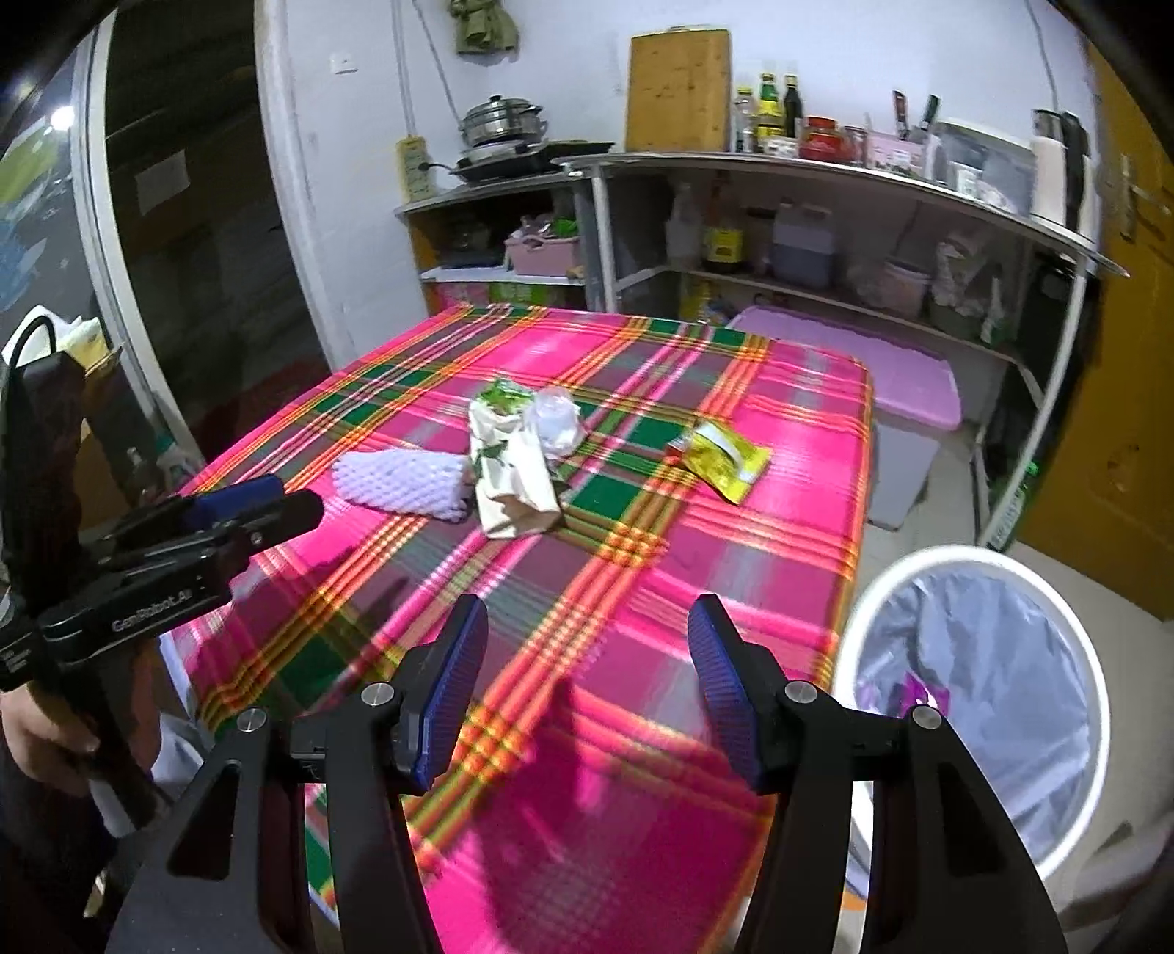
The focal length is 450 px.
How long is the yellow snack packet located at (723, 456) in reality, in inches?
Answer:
It comes to about 2.1in.
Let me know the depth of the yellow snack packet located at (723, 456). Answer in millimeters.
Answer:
I'd say 267mm.
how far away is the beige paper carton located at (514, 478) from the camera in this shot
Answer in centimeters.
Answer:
I'd estimate 25.3cm.
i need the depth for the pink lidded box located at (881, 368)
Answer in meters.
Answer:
It's 0.755m away.
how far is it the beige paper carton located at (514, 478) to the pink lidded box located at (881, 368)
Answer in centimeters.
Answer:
The distance is about 85.7cm.
